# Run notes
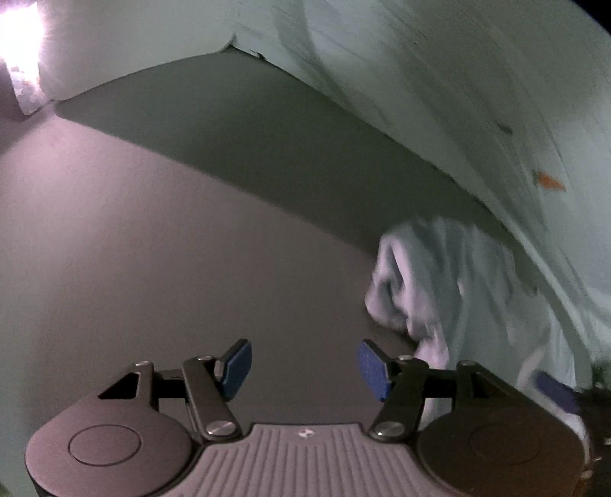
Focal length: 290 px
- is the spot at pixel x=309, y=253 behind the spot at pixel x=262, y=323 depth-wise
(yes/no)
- Yes
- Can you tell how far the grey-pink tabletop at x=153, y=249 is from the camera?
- 21.7 centimetres
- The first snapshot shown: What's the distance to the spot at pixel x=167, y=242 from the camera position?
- 22.5 centimetres
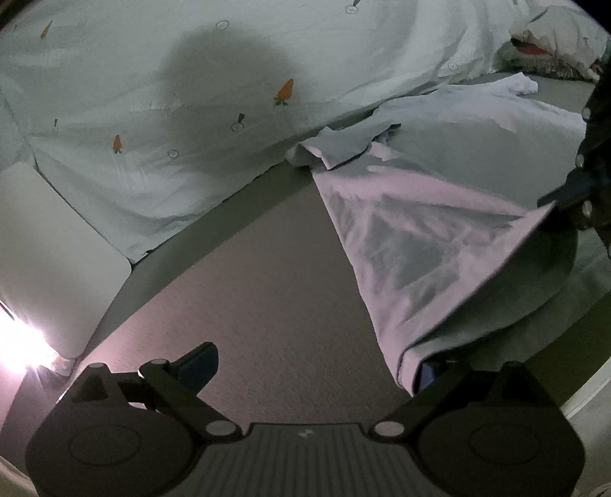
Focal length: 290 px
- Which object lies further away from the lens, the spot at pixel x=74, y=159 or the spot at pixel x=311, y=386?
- The spot at pixel x=74, y=159
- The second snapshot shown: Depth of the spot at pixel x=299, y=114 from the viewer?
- 57.3 centimetres
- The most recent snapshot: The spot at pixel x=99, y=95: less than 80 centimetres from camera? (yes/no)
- Yes
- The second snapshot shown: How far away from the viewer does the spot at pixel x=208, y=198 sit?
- 65.3 centimetres
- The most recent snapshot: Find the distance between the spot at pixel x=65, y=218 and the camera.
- 50.2 centimetres
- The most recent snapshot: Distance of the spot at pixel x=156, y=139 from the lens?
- 54.6 centimetres
